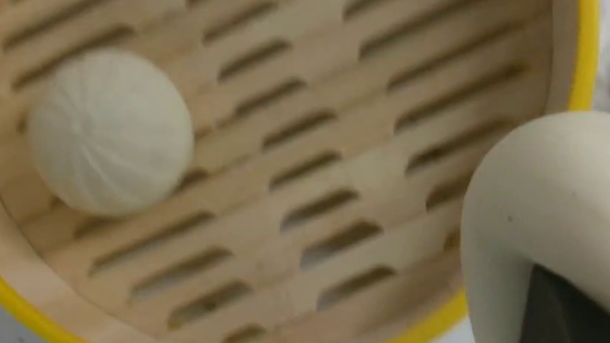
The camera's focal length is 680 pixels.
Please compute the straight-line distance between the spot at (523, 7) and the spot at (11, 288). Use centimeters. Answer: 18.2 centimeters
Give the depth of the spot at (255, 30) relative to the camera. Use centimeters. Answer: 22.8 centimeters
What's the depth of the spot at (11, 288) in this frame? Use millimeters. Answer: 208 millimeters
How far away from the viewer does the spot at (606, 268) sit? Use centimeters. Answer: 8.7 centimeters
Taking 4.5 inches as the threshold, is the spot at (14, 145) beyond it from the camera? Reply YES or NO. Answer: YES
